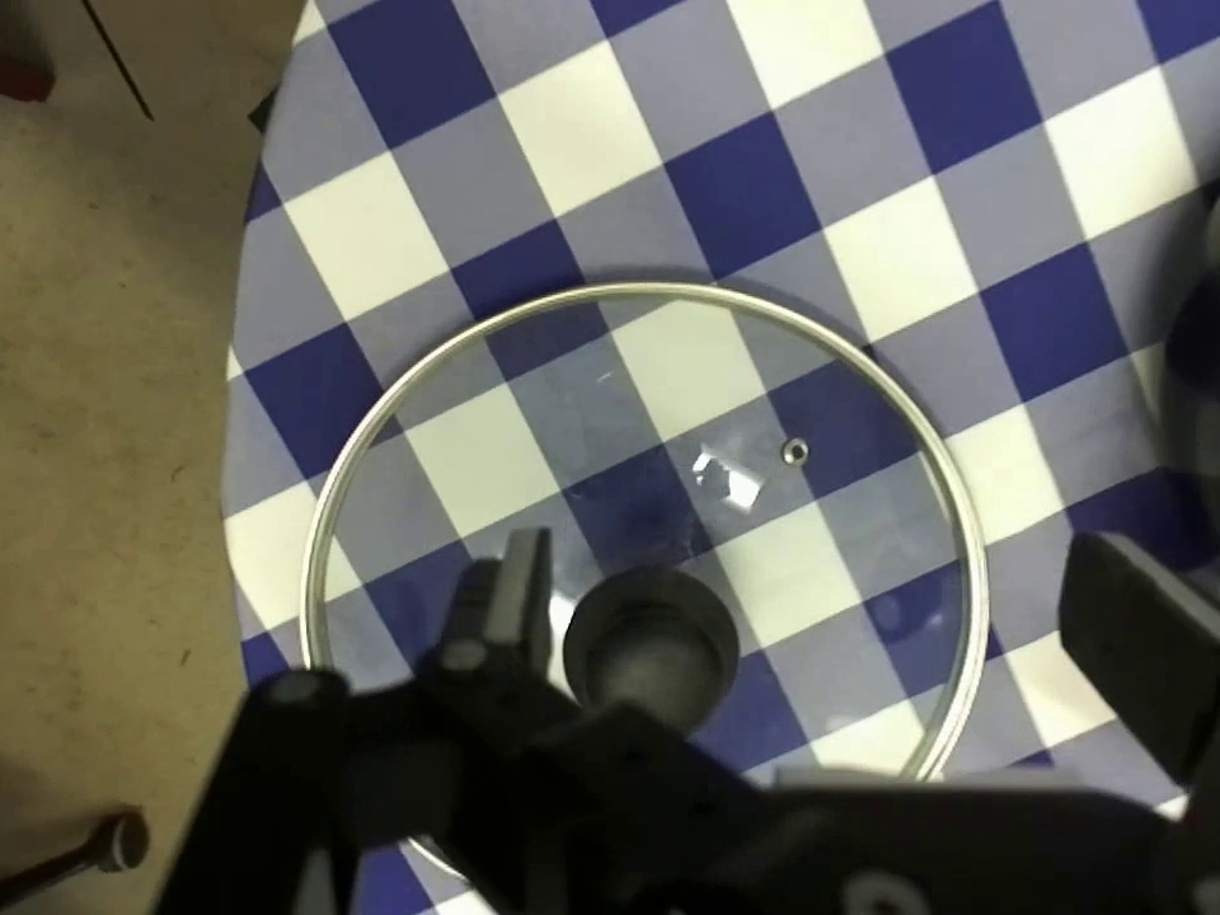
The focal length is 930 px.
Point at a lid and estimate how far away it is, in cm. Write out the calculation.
Position in the image: (646, 417)
Opposite edges: (346, 447), (984, 586)
Size in the image = sqrt((984 - 346)^2 + (586 - 447)^2) = 653 px
Physical size ≈ 23.5 cm
Depth = focal length * physical size / size in the image = 930 * 23.5 / 653 = 33.5 cm
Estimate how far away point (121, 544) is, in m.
1.073
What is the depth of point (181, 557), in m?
1.078
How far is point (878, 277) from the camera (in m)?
0.323
